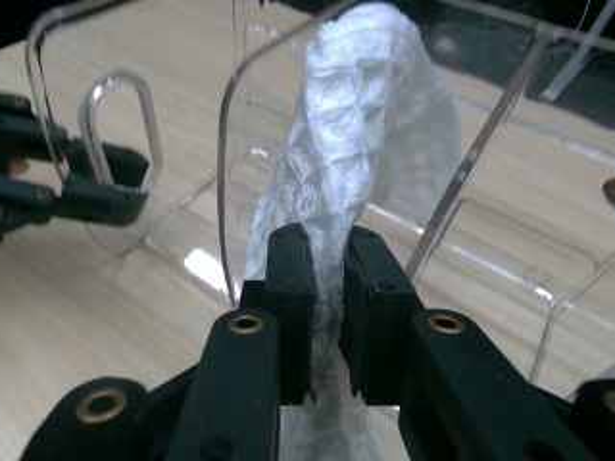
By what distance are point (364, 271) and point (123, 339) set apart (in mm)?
188

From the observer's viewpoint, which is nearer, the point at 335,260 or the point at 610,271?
the point at 335,260

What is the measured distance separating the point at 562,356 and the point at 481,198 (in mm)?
122

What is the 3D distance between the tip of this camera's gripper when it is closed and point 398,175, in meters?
0.065

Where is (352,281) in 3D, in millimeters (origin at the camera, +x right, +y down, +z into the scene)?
(9, 10, 85)

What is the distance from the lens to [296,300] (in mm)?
75

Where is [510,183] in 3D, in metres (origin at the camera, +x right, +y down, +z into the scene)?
(0.156, -0.036, 0.330)

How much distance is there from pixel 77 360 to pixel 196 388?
0.653 ft

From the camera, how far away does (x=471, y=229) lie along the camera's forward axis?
29.7 cm

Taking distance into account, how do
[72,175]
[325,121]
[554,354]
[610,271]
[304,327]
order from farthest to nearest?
[610,271] > [554,354] > [72,175] > [325,121] > [304,327]

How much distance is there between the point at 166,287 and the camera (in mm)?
246

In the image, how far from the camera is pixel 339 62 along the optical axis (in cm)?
10.4

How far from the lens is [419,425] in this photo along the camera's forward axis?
0.069 m

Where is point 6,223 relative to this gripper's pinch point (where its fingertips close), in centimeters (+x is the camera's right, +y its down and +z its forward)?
(-12.9, -0.9, 5.5)

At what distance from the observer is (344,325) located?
9.1 centimetres

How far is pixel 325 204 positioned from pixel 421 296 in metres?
0.180

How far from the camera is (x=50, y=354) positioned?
21.5 cm

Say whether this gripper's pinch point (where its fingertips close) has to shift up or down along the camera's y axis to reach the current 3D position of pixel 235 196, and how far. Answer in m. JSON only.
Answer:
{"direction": "up", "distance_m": 0.030}

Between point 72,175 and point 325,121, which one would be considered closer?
point 325,121

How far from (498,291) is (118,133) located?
0.304 metres

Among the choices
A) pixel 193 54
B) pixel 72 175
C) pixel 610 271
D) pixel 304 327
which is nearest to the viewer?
pixel 304 327

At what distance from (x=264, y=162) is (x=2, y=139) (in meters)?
0.174

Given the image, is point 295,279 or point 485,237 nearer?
point 295,279

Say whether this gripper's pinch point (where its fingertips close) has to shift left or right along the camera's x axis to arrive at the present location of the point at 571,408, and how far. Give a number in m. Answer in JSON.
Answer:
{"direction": "right", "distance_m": 0.035}

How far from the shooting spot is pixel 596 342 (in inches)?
9.76

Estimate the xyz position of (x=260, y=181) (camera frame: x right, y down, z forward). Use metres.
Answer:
(-0.035, -0.036, 0.309)

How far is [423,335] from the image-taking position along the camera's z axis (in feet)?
0.218
